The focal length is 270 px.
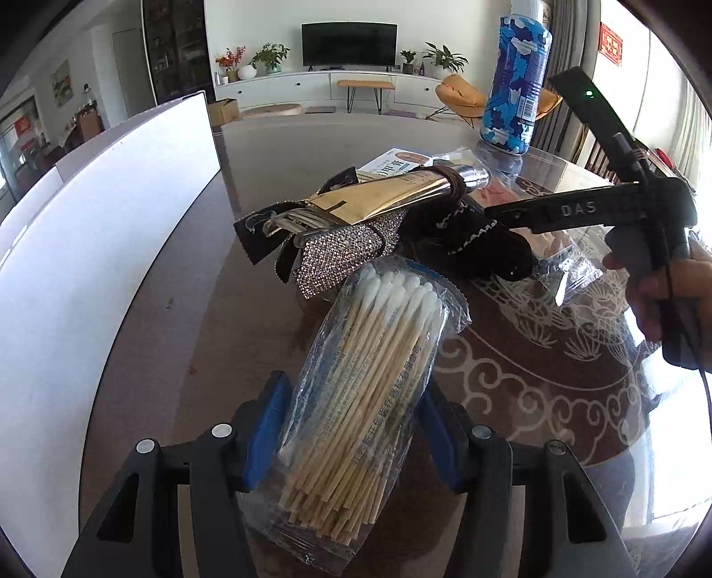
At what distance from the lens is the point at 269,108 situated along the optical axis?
6.577ft

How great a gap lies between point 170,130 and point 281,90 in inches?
105.45

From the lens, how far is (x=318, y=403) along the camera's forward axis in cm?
10.2

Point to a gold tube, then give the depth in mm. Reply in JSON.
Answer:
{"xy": [392, 196], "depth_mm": 120}

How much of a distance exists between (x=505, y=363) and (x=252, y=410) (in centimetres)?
12.8

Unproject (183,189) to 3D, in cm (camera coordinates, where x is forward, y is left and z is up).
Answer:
(20.0, 15.0, 10.9)

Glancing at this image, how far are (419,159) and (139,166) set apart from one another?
0.756 ft

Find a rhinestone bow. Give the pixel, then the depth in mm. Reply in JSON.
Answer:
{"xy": [343, 254], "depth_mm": 103}

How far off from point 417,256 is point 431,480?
5.32 inches

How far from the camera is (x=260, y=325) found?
5.72 inches

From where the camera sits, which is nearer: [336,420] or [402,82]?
[336,420]

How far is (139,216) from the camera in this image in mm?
149

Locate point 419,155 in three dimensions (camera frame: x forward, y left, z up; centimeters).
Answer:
(22.0, -6.6, 14.2)

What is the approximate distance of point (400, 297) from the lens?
122 mm

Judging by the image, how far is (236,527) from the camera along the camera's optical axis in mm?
40

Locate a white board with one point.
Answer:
(89, 249)

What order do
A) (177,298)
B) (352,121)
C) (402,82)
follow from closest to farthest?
(177,298) < (352,121) < (402,82)

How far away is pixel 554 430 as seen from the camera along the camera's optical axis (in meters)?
0.107

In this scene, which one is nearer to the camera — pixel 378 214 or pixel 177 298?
pixel 378 214

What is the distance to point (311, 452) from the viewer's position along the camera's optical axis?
0.309ft
